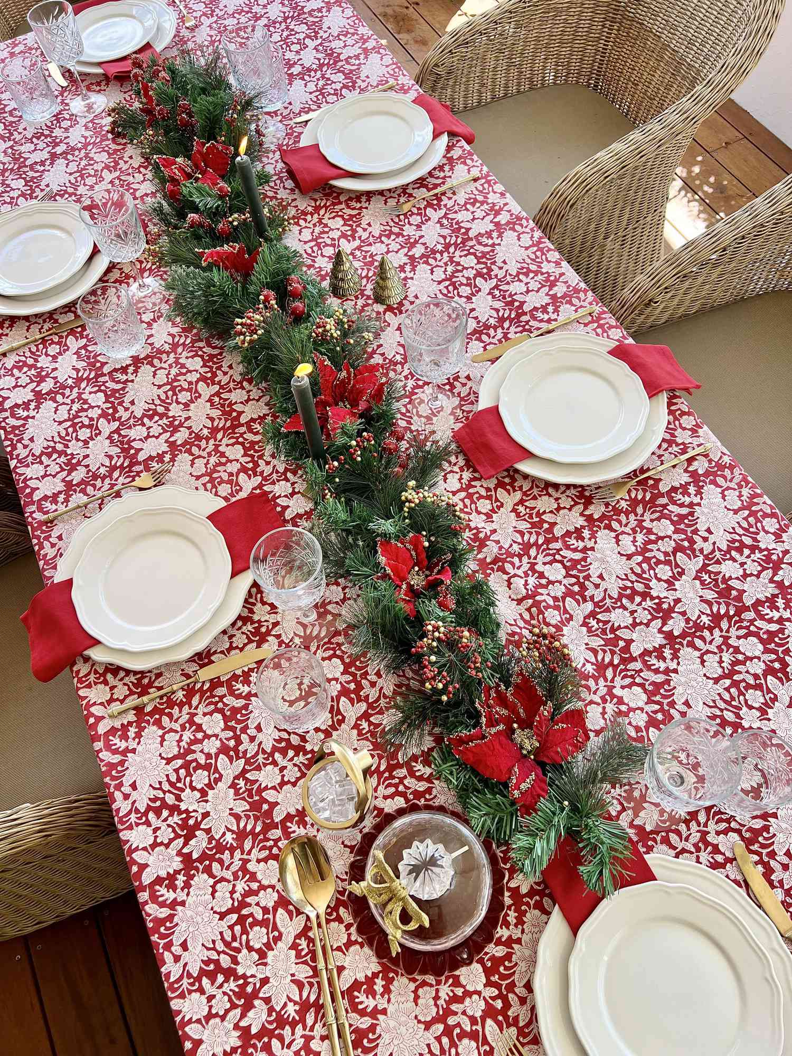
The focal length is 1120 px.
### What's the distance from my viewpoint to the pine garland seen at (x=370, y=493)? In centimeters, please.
around 154.9 centimeters

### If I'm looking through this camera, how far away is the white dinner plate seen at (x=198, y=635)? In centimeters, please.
around 147.6 centimeters

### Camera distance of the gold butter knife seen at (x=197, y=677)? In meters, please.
around 1.461 meters

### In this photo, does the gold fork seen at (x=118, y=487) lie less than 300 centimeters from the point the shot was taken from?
yep

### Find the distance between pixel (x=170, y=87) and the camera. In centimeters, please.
around 203.5 centimeters

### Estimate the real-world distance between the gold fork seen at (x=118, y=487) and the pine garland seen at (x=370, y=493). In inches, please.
around 15.0 inches

